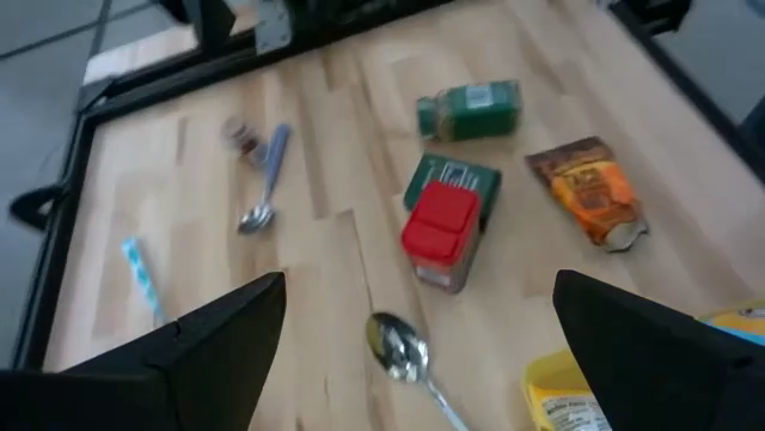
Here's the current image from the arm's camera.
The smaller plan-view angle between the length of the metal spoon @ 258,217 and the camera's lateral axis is 81°.
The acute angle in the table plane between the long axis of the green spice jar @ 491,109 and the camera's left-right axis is 1°.
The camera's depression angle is 59°.
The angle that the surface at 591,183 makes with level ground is 15°.
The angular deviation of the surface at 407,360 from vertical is 59°.
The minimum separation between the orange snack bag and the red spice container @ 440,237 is 9 centimeters.
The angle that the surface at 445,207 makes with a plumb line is 89°.
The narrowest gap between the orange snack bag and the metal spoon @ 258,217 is 28 centimeters.
